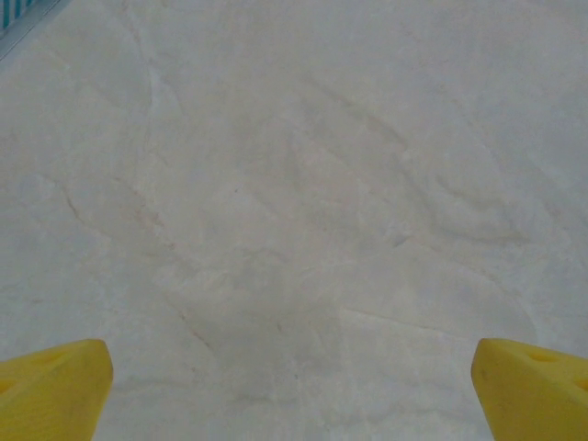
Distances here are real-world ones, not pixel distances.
How far is the point at (361,209) located from the point at (206,47)? -> 0.143 m.
I'm checking: the point at (526,308) further than 0.3 m from the camera? -> No.
What's the depth of the point at (361,209) in this frame? -> 0.221 m.
Check whether the distance from the camera to the point at (206,47) is below 0.5 m. -> Yes.
Could you estimate how far the point at (333,243) is from the camera? -> 0.216 m.
which one closer to camera, the point at (142,345) or the point at (406,20)? -> The point at (142,345).
What's the length of the vector from the point at (526,308) to the point at (333,243)? -> 0.126 m.
